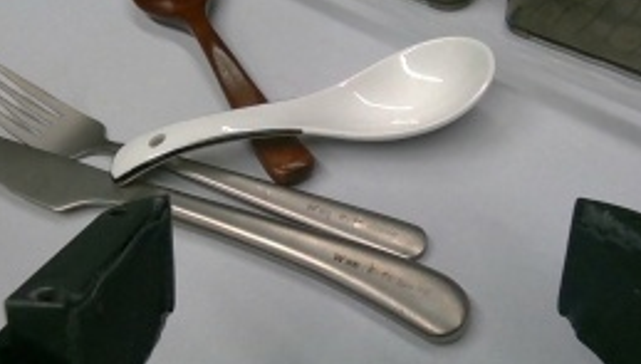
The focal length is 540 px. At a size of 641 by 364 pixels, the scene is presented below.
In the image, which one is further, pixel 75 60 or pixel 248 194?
pixel 75 60

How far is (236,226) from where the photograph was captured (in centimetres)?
16.6

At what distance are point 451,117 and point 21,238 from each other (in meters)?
0.149

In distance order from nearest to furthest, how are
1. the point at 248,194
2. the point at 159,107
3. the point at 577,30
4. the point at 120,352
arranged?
the point at 120,352
the point at 248,194
the point at 577,30
the point at 159,107

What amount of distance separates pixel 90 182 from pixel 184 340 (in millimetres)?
73

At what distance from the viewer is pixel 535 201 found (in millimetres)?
161

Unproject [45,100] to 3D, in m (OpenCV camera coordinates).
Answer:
(-0.119, -0.035, 0.231)

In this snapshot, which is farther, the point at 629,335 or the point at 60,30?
the point at 60,30

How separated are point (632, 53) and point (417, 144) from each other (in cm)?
8.1

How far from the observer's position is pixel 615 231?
0.083m

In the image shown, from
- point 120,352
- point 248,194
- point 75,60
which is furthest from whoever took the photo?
point 75,60

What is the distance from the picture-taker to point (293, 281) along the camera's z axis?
155 millimetres

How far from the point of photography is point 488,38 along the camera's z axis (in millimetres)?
217

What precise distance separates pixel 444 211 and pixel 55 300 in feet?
0.404

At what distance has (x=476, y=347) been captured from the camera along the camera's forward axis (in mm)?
134

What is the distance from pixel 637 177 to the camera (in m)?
0.164

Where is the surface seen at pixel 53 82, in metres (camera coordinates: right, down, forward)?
(-0.121, -0.045, 0.241)

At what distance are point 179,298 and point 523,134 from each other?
0.122 meters

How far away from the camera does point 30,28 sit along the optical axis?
277mm

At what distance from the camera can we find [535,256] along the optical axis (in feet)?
0.487

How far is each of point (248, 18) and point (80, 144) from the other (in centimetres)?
9.7

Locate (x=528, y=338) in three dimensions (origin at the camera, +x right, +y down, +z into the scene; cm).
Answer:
(5.2, 3.9, 13.3)
